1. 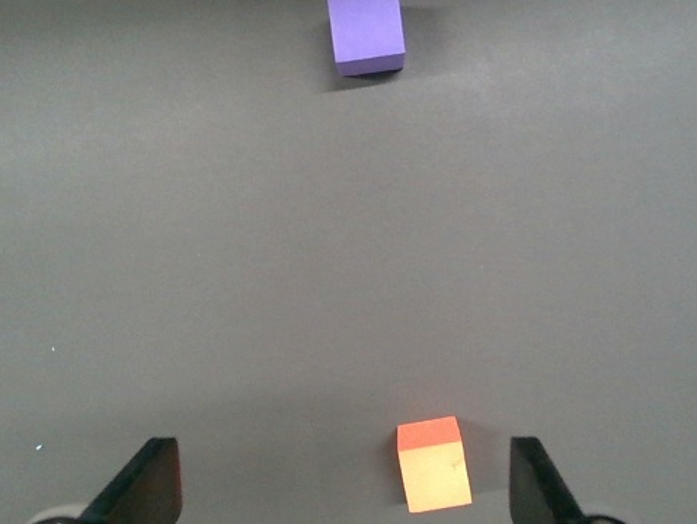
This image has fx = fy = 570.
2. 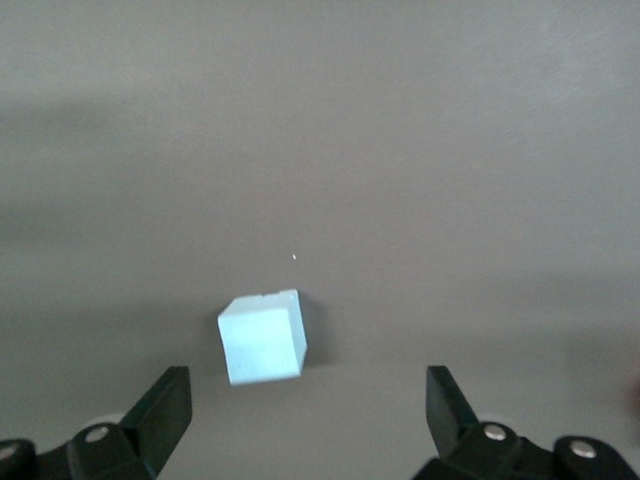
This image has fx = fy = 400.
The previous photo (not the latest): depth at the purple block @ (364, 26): 480 millimetres
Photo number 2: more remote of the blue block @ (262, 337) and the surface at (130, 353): the surface at (130, 353)
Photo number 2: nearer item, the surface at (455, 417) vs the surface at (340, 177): the surface at (455, 417)
